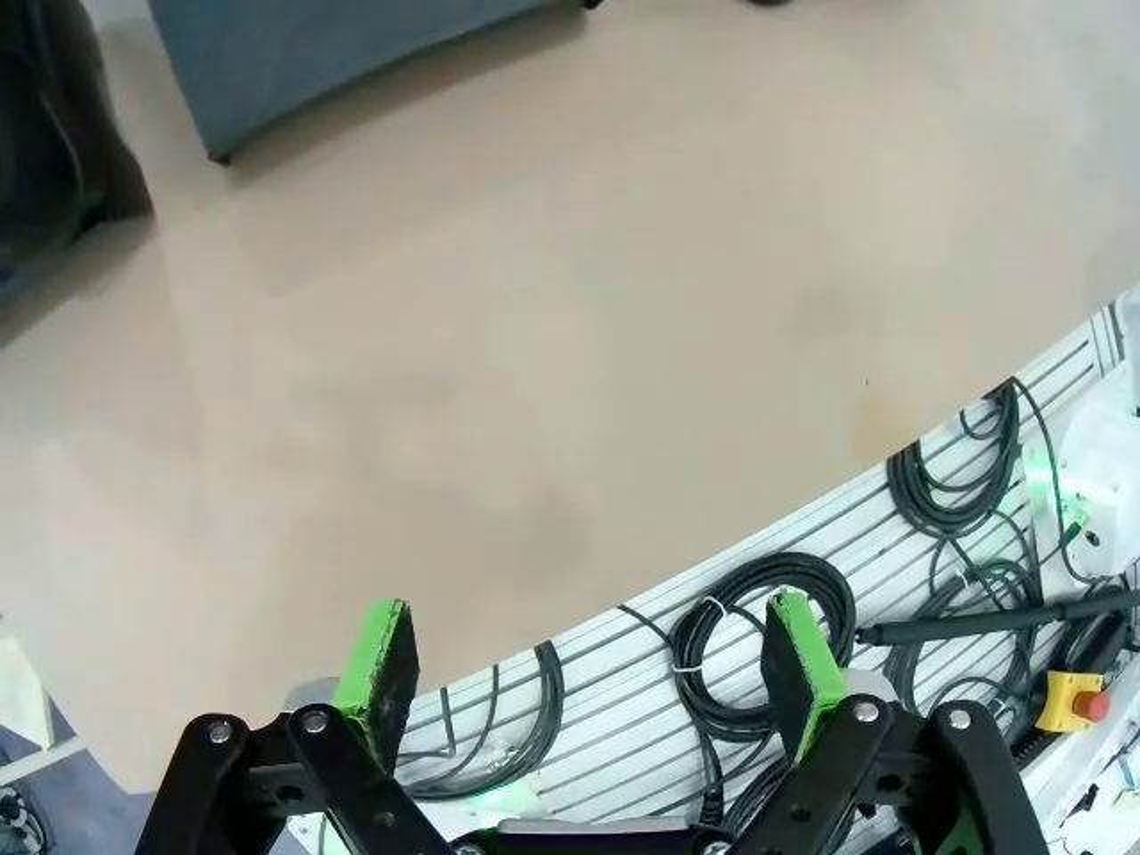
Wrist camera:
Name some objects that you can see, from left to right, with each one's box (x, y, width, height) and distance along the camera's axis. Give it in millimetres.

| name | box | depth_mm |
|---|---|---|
| dark grey cabinet | [150, 0, 400, 162] | 238 |
| coiled black cable | [406, 641, 159, 161] | 512 |
| coiled black cable | [622, 552, 233, 274] | 513 |
| black rod | [857, 591, 283, 56] | 541 |
| coiled black cable | [884, 509, 158, 203] | 576 |
| coiled black cable | [885, 381, 136, 159] | 536 |
| yellow emergency stop button | [1037, 672, 73, 60] | 544 |

